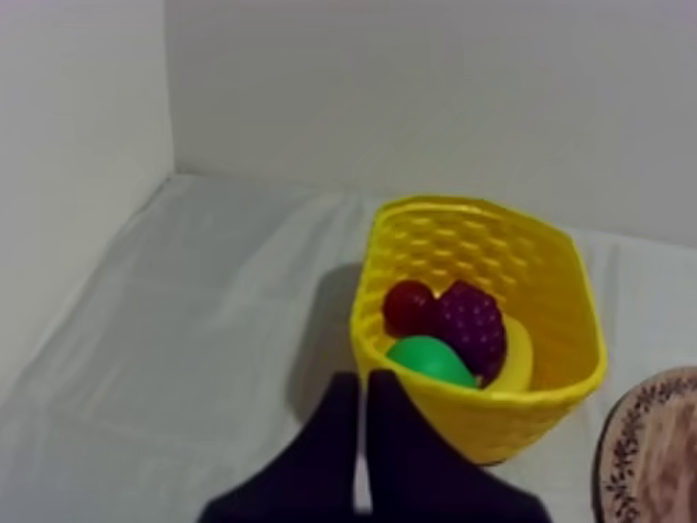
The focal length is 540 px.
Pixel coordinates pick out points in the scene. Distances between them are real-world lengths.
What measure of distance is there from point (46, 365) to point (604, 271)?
0.645m

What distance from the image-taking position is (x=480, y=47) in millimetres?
589

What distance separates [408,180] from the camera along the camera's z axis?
715 millimetres

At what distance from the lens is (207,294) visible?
55.2 cm

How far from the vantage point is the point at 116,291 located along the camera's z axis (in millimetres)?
553

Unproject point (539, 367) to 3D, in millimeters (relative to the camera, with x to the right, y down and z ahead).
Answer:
(173, 97, 462)

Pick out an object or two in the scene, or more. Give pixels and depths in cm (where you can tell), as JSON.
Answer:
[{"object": "small red fruit", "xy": [408, 302], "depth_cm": 50.0}, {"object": "grapes", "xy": [468, 327], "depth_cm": 45.8}, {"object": "banana", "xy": [518, 355], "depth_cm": 47.2}, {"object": "basket", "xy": [484, 210], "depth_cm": 52.4}, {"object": "green pear", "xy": [429, 360]}]

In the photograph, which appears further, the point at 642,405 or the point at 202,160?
the point at 202,160

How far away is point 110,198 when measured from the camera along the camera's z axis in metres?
0.586

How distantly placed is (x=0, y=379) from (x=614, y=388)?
589 millimetres

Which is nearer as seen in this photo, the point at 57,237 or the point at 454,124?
the point at 57,237

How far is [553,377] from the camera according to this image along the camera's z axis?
43.0 cm

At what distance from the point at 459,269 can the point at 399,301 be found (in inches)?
3.50

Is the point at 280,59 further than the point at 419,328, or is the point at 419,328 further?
the point at 280,59

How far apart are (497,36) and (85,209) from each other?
19.96 inches

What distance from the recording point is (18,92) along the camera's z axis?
391 mm

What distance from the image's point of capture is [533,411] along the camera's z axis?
0.341 metres

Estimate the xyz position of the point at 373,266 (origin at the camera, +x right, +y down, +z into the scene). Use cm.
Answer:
(2.2, 0.4, 47.2)
